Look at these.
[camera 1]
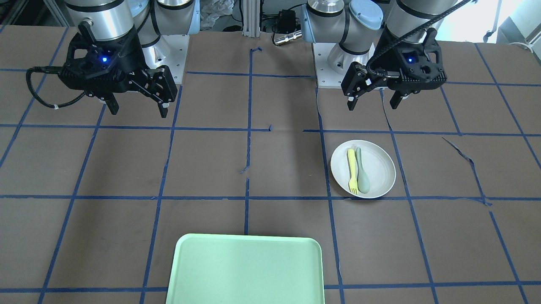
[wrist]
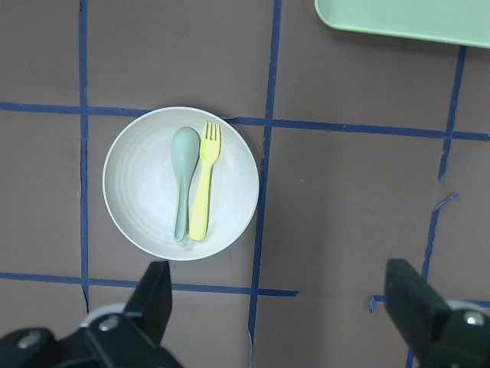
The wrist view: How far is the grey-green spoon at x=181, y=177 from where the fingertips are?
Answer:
32.9cm
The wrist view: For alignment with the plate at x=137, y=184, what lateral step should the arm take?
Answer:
17.0cm left
